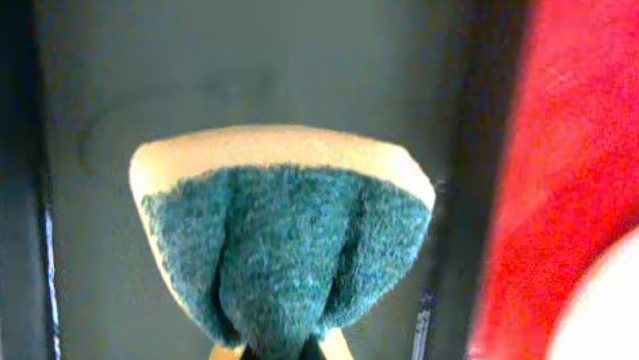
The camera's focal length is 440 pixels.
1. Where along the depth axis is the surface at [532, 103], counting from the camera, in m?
~0.207 m
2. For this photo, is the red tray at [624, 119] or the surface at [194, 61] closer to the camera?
the surface at [194, 61]
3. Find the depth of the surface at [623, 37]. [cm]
~20.9 cm
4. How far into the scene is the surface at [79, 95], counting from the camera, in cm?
~17.3 cm
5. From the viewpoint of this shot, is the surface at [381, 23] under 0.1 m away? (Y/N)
N
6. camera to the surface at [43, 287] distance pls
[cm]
~17.8 cm
